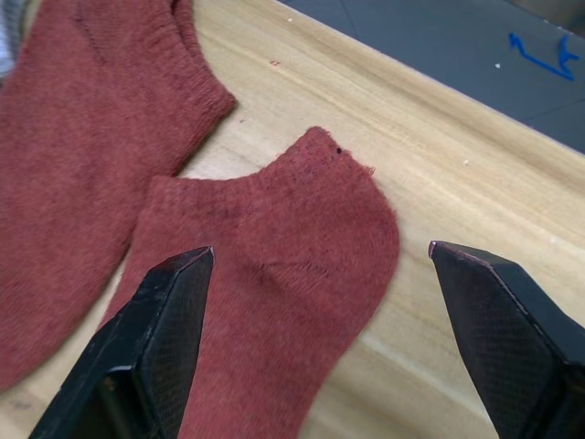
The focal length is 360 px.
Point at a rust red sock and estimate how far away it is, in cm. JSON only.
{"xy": [302, 232], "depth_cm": 13.3}
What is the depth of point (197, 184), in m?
0.135
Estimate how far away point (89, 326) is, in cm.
13.4
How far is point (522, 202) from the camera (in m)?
0.138
